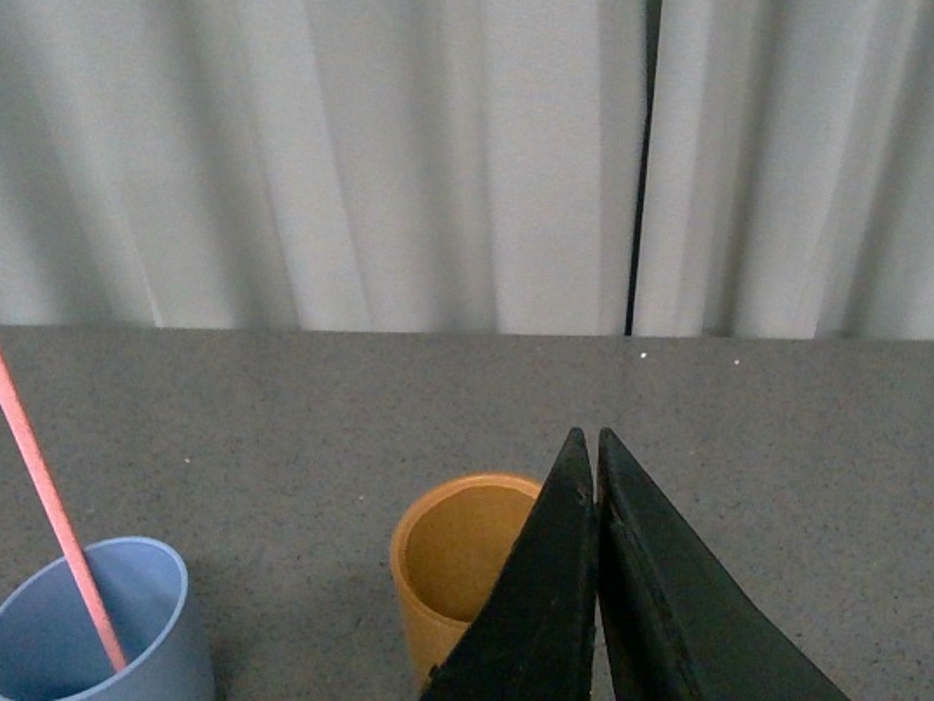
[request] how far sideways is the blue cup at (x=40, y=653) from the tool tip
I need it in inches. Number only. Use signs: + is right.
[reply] -8.6
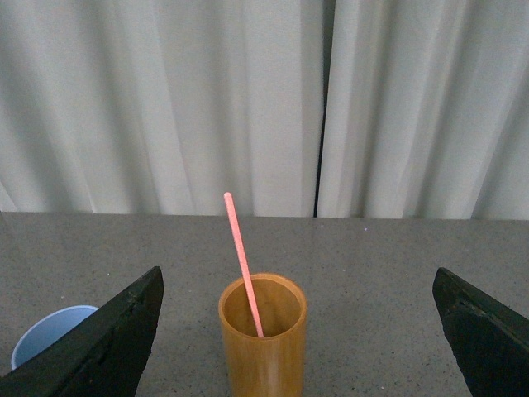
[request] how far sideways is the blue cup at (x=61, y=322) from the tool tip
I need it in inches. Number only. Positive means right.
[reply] -8.3
